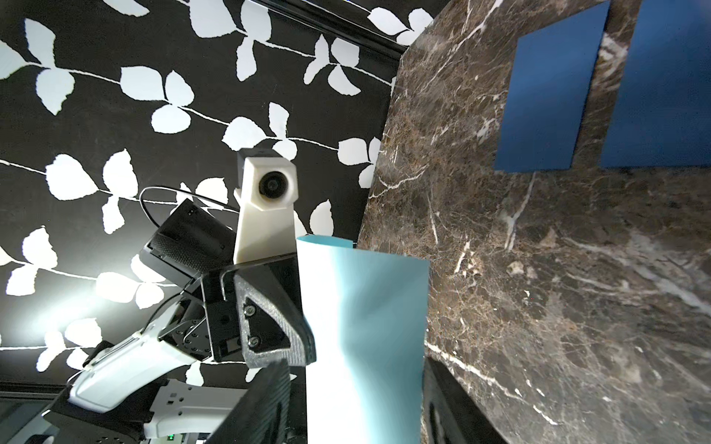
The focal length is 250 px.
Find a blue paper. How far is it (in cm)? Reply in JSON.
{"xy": [556, 53], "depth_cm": 21.1}
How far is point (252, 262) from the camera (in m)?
0.174
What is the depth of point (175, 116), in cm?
60.6
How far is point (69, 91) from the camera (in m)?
0.553
